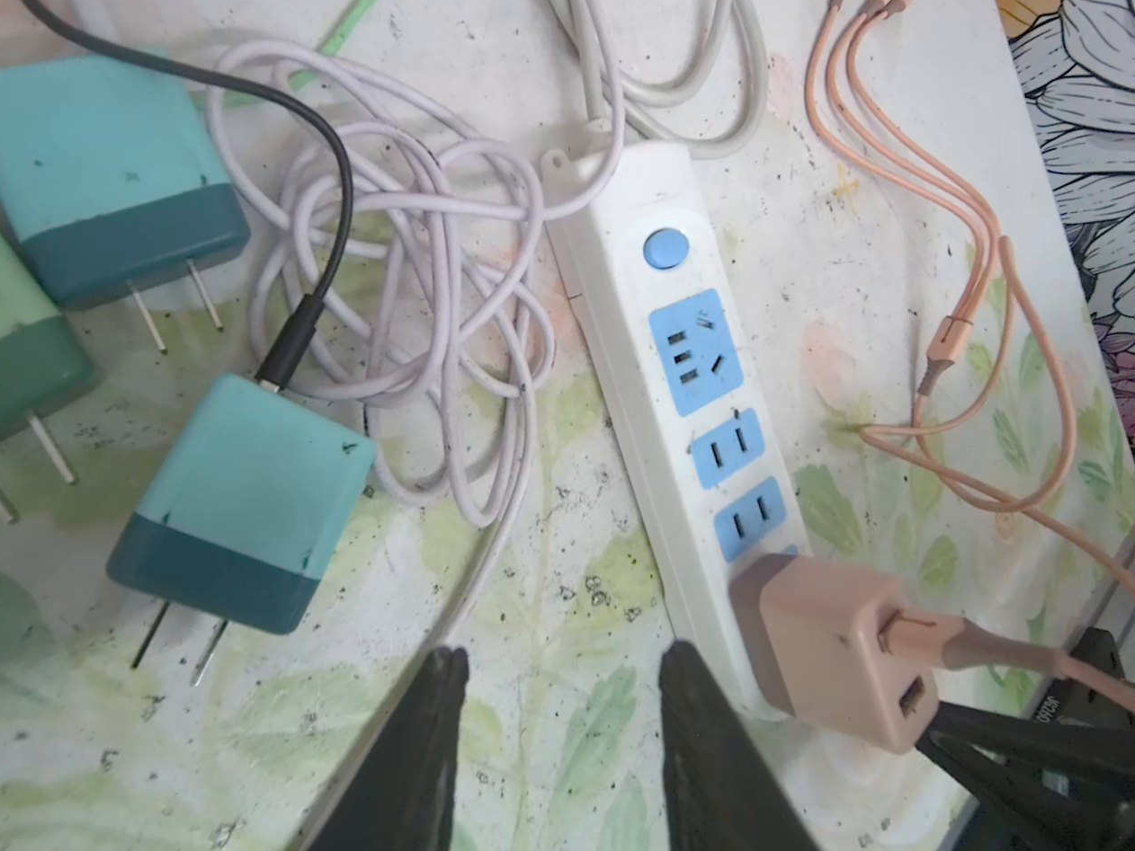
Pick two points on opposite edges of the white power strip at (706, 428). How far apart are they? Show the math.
Real size: about 5.6 cm
Edge pixels: (623, 455), (767, 409)
Size in the image = sqrt((767 - 623)^2 + (455 - 409)^2) = 151 px
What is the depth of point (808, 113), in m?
0.306
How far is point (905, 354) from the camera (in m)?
0.321
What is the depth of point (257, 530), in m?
0.134
